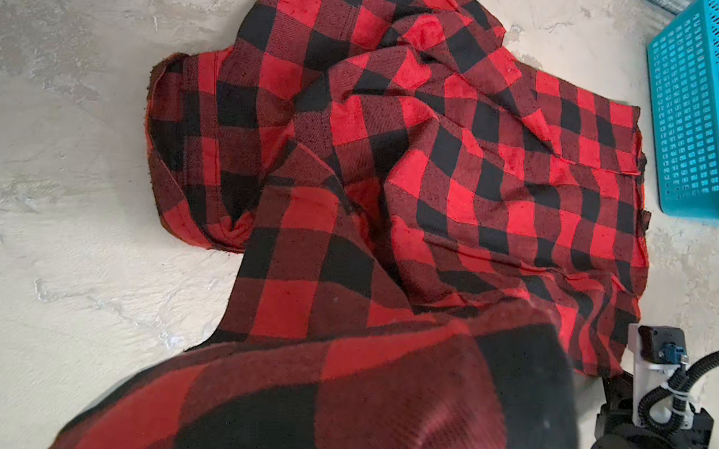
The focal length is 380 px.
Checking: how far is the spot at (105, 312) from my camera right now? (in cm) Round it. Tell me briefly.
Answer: I'd say 31 centimeters.
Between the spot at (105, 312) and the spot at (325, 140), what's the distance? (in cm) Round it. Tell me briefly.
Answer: That's roughly 21 centimeters.
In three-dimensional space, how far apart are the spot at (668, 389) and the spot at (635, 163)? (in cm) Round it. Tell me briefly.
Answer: They're about 32 centimeters apart.
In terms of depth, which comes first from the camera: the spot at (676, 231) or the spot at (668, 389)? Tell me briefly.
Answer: The closer one is the spot at (668, 389).
